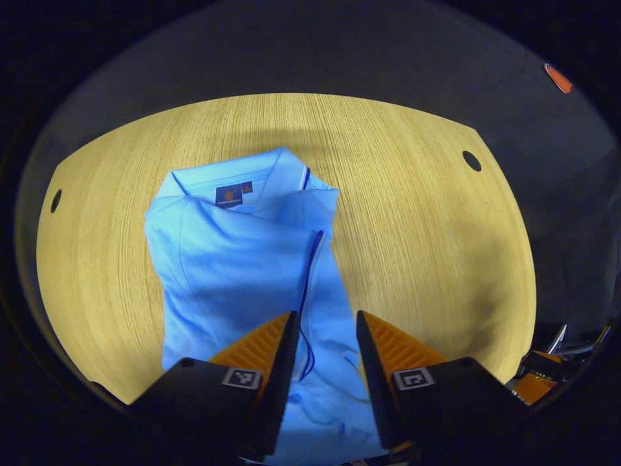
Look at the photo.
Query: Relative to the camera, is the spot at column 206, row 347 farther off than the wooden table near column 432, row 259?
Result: No.
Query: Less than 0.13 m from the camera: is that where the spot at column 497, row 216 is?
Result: No.
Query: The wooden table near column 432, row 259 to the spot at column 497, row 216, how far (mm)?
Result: 214 mm.
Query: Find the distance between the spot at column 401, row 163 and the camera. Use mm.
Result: 261 mm.
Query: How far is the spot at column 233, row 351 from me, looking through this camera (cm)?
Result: 8.5 cm.
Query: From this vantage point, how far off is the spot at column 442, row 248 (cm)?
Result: 23.0 cm.
